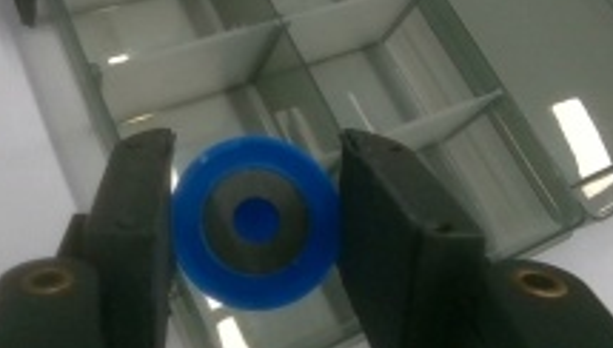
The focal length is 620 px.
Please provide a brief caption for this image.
Gripper holding a round object above a box

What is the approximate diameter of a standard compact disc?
A standard compact disc is approximately 12 centimetres in diameter.

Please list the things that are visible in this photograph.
The photograph shows a round blue and grey object, two dark gripper fingers, and a clear compartmented box on a pale surface.

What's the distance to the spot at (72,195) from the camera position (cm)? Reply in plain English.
I'd say 19.8 centimeters.

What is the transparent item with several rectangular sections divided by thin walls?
A clear plastic compartment box

